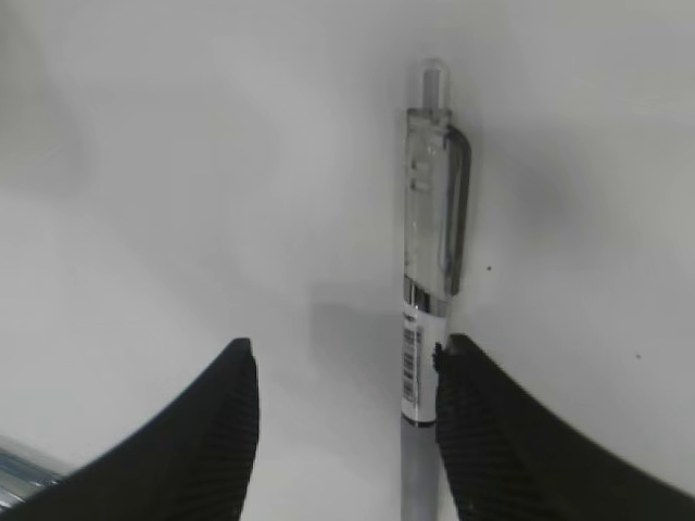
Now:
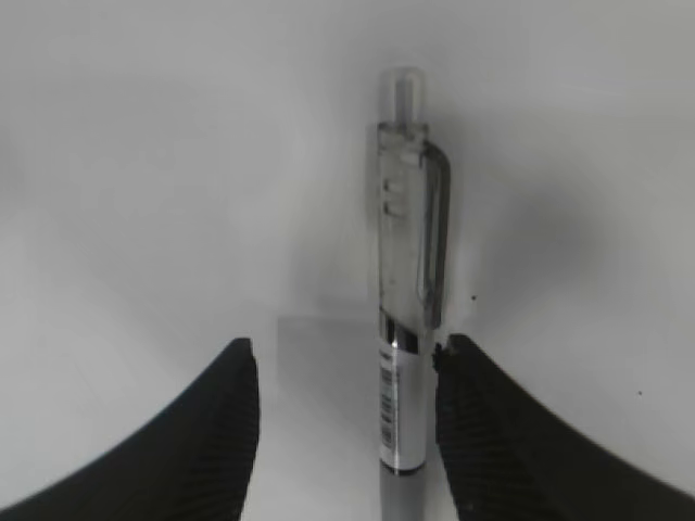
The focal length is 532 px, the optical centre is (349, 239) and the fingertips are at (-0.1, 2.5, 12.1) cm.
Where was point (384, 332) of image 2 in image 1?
[408, 296]
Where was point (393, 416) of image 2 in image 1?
[414, 372]
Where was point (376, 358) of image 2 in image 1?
[400, 321]
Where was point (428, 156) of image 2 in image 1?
[451, 139]
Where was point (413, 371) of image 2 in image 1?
[432, 331]
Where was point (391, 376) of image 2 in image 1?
[413, 335]
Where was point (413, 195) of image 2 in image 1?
[437, 173]
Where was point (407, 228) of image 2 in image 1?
[431, 203]
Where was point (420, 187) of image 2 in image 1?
[444, 166]
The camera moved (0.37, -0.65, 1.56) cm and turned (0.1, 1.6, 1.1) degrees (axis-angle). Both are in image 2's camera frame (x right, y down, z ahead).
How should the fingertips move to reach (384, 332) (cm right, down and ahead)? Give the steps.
In image 1: (408, 296)
Lens distortion: small
Without the rotation = (408, 296) rotated by (-0.1, -1.6, -1.1) degrees = (394, 296)
Parallax in y = 296 - 332 = -36 px
Pixels from centre = 296 - 239 = 57 px
Depth = (focal length * move down - pixels from centre * move ahead) / parallax = (532 * (-0.65) - 57 * 1.56) / (-36) = (-345.8 - 88.92) / (-36) = -434.72 / (-36) = 12.1 cm
Right of the camera = (x - centre x) * depth / focal length = (384 - 349) * 12.1 / 532 = 0.8 cm
Down from the camera = (y - centre y) * depth / focal length = (332 - 239) * 12.1 / 532 = 2.1 cm
Offset = (right, down, depth) - fingertips = (0.8, 2.1, 12.1) - (-0.1, 2.5, 12.1) = (0.9, -0.4, 0.0) cm
Between the fingers? yes
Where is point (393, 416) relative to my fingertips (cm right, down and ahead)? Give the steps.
In image 1: (414, 372)
Lens distortion: small
Without the rotation = (414, 372) rotated by (-0.1, -1.6, -1.1) degrees = (402, 371)
Parallax in y = 371 - 416 = -45 px
Pixels from centre = 371 - 239 = 132 px
Depth = (focal length * move down - pixels from centre * move ahead) / parallax = (532 * (-0.65) - 132 * 1.56) / (-45) = (-345.8 - 205.92) / (-45) = -551.72 / (-45) = 12.3 cm
Right of the camera = (x - centre x) * depth / focal length = (393 - 349) * 12.3 / 532 = 1.0 cm
Down from the camera = (y - centre y) * depth / focal length = (416 - 239) * 12.3 / 532 = 4.1 cm
Offset = (right, down, depth) - fingertips = (1.0, 4.1, 12.3) - (-0.1, 2.5, 12.1) = (1.1, 1.6, 0.2) cm
Between the fingers? maybe
